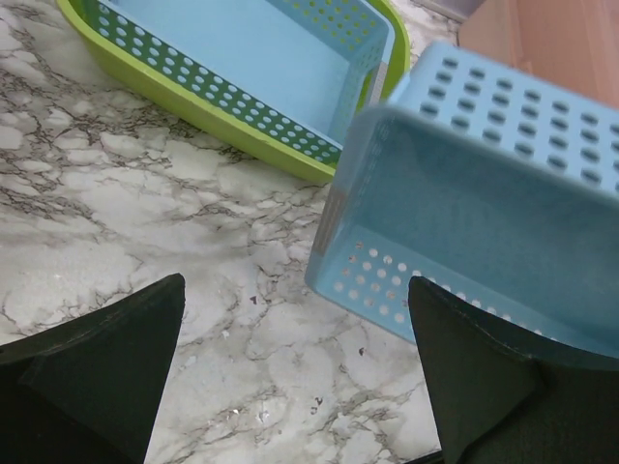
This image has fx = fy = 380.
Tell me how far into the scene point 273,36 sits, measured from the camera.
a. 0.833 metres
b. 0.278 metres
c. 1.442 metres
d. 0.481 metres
d

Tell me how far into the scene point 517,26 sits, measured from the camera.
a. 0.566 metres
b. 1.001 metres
a

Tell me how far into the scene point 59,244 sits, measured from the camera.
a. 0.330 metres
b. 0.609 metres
a

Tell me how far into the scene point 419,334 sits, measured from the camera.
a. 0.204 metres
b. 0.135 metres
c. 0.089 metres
b

